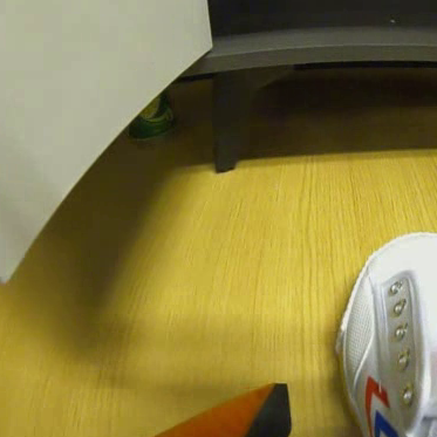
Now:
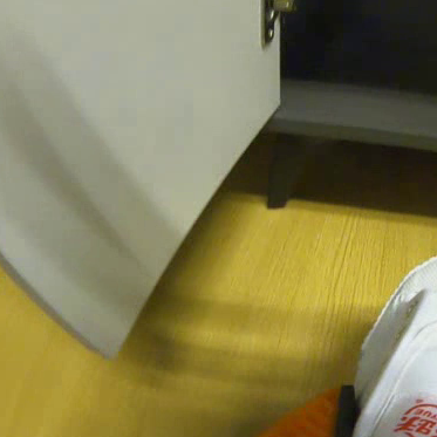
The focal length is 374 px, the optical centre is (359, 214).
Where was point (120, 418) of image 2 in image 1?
[87, 431]
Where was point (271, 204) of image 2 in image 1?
[219, 169]
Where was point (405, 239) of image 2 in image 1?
[373, 174]
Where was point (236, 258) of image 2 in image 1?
[190, 224]
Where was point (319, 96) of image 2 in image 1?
[253, 38]
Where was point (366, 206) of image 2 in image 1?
[322, 153]
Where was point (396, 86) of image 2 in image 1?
[327, 24]
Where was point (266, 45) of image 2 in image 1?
out of view
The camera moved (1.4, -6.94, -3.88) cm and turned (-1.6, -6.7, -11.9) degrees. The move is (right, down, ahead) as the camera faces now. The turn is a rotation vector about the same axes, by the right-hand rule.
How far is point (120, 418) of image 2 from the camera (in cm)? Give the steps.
Same point in image 1: (87, 431)
Lens distortion: too large to triangulate
Estimated depth ~ 19.8 cm
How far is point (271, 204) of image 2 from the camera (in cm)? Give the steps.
Same point in image 1: (219, 169)
Lens distortion: too large to triangulate
Estimated depth ~ 37.8 cm
